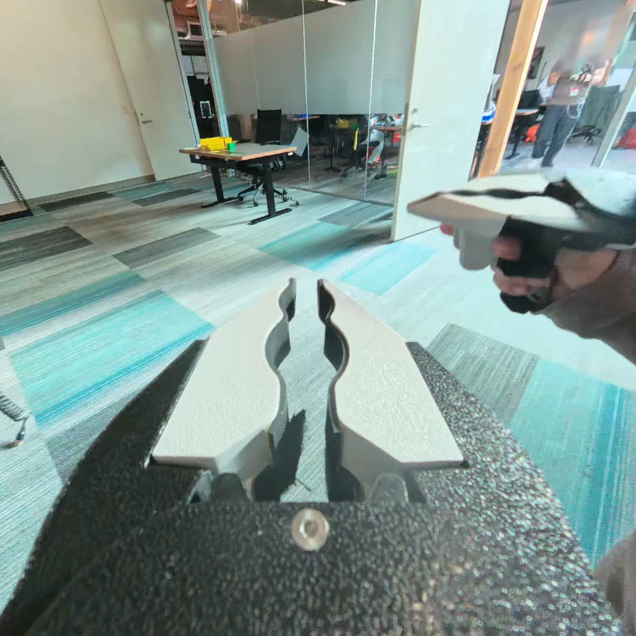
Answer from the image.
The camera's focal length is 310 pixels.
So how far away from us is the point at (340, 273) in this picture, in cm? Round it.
239 centimetres.

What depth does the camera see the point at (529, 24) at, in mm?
3168 millimetres.

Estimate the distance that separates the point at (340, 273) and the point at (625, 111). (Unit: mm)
2257 millimetres.

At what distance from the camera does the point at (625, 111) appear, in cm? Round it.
223 centimetres.

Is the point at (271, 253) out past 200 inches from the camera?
No.

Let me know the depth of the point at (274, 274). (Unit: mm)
2421 millimetres.

